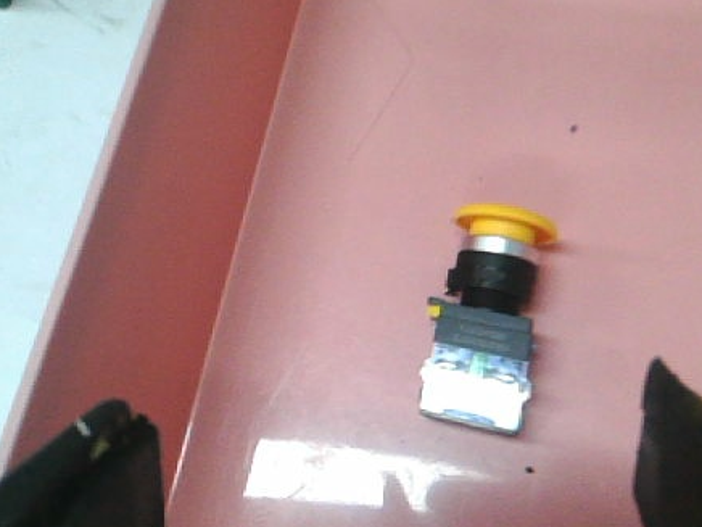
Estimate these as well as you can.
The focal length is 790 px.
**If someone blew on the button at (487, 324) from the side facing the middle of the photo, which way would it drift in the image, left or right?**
right

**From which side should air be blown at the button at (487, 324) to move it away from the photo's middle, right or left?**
left

